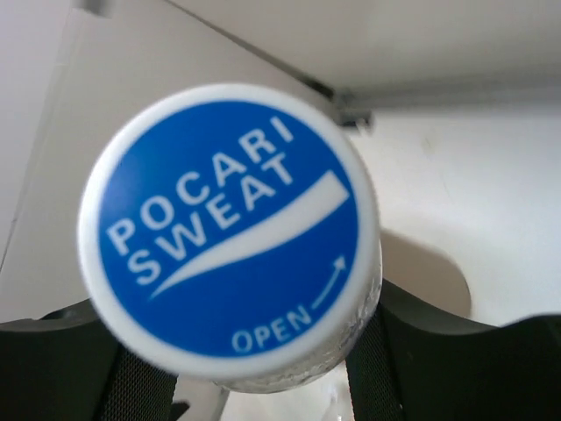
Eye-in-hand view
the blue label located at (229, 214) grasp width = 42 mm
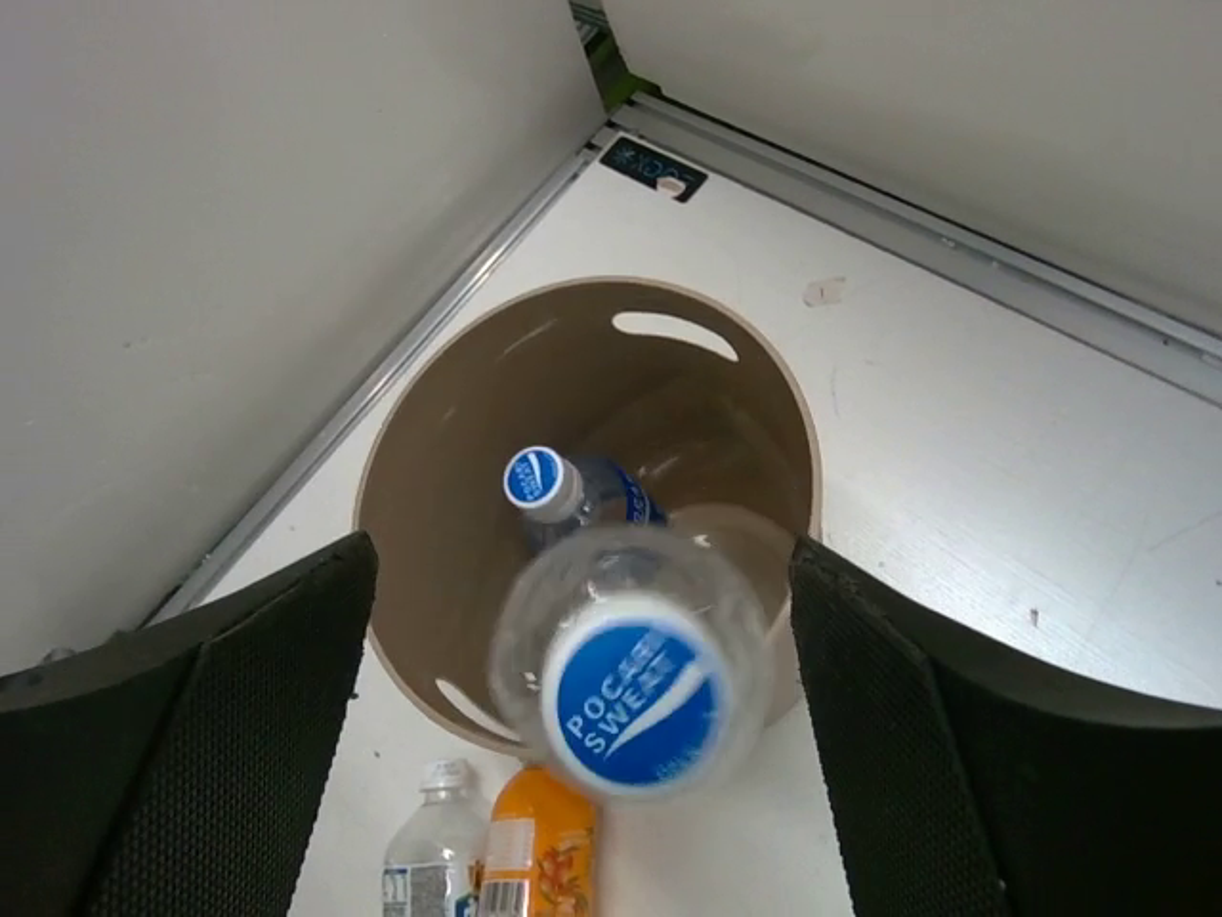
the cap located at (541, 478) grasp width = 36 mm
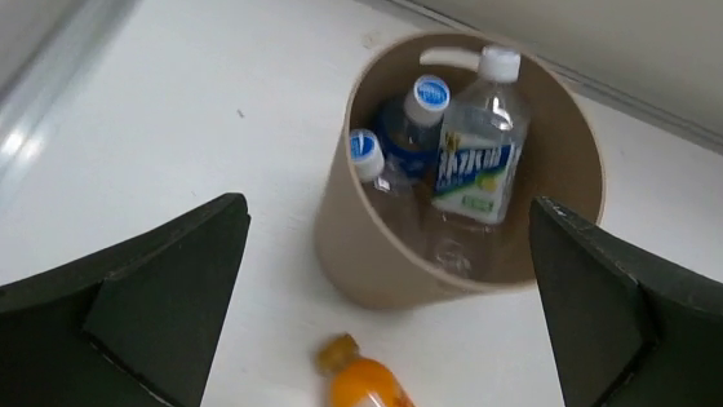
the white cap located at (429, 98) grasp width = 29 mm
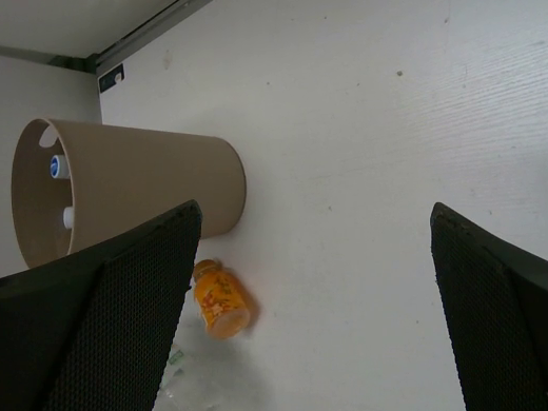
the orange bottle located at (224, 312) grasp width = 60 mm
